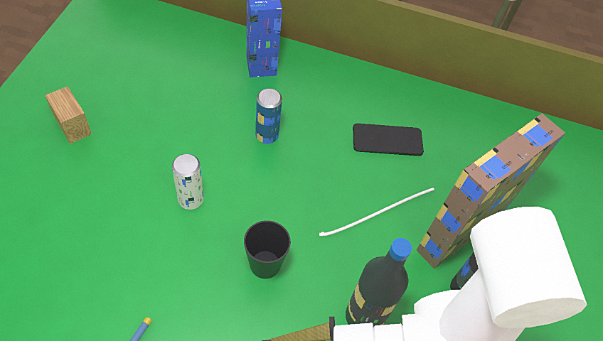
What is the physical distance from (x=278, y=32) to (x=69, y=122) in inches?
19.19

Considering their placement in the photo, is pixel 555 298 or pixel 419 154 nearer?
pixel 555 298

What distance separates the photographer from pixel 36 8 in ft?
7.749

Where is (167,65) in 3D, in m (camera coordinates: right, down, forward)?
(-0.324, -0.254, 1.405)

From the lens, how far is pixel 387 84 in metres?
1.435

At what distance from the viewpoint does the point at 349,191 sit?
1.255 meters

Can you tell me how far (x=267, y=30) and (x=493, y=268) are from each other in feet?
2.706

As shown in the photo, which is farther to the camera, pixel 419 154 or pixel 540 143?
pixel 419 154

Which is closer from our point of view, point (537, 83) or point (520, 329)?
point (520, 329)

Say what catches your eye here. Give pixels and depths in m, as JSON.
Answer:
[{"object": "can", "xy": [188, 181], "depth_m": 1.101}, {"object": "phone", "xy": [387, 139], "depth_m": 1.331}, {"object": "box", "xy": [488, 187], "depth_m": 0.921}]

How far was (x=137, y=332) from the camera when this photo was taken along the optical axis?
1.038 m

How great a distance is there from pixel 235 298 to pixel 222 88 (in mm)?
522

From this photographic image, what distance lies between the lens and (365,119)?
1368 millimetres

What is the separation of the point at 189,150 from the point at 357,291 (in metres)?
0.510

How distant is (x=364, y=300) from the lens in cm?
97.1

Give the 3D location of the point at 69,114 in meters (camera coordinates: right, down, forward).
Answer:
(-0.483, -0.117, 1.208)

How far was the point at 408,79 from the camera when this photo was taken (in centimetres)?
144.9

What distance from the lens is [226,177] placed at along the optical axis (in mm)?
1246
